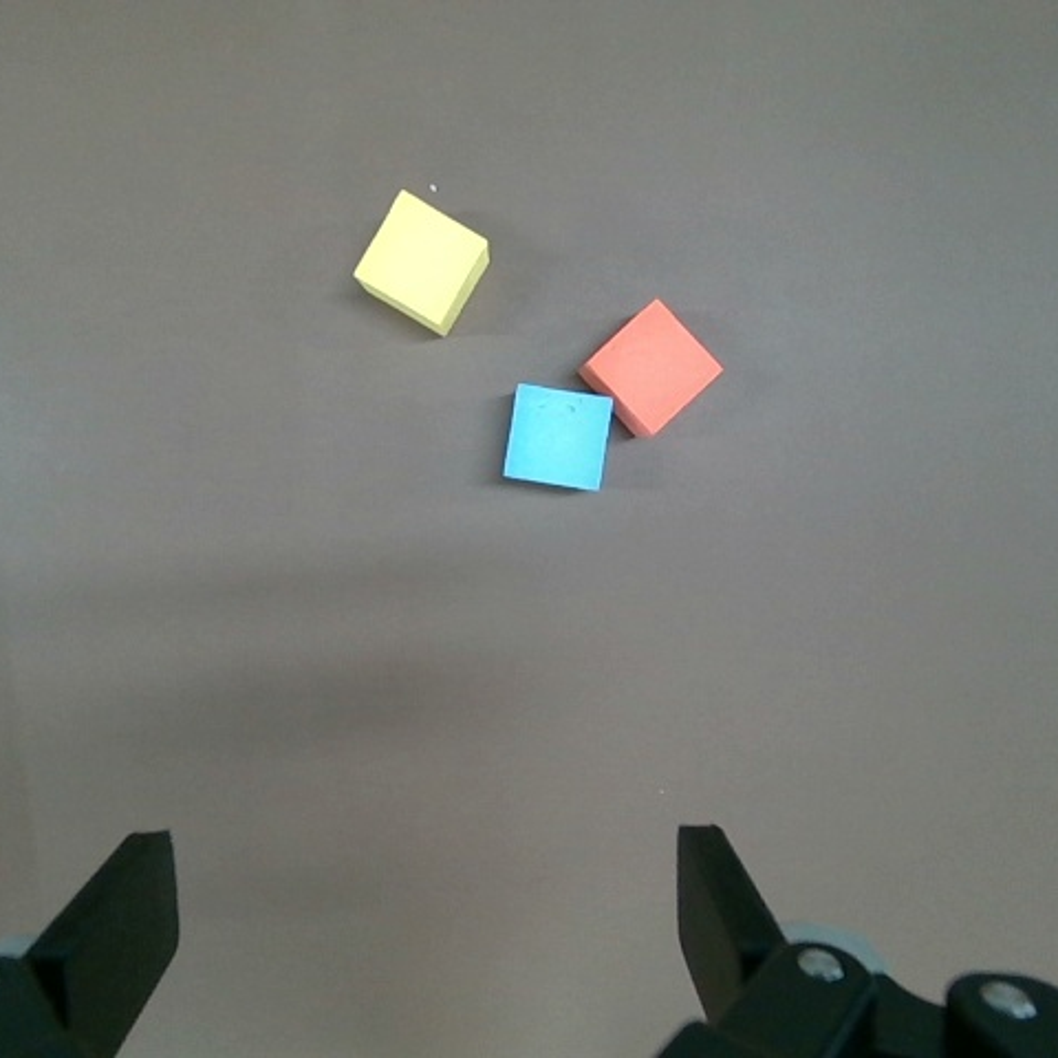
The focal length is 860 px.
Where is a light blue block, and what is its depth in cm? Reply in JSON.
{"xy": [558, 435], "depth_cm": 53.2}
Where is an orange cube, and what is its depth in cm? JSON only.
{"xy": [651, 369], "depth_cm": 52.6}
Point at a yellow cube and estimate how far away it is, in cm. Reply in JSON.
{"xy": [422, 265], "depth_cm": 52.2}
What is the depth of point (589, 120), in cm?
56.9
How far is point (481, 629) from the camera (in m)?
0.602
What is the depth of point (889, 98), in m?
0.564
